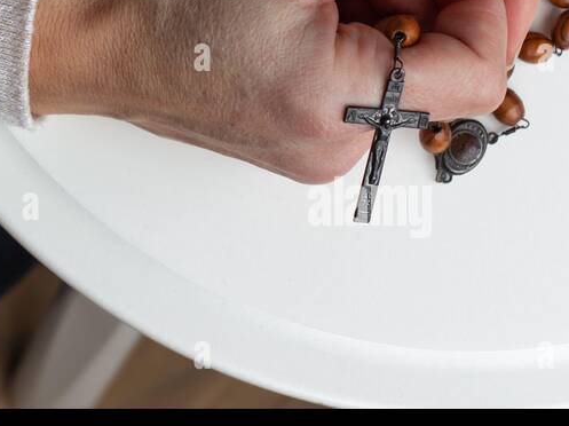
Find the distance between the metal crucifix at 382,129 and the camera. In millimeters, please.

Roughly 500 mm

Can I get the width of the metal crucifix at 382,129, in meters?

Roughly 0.024 m

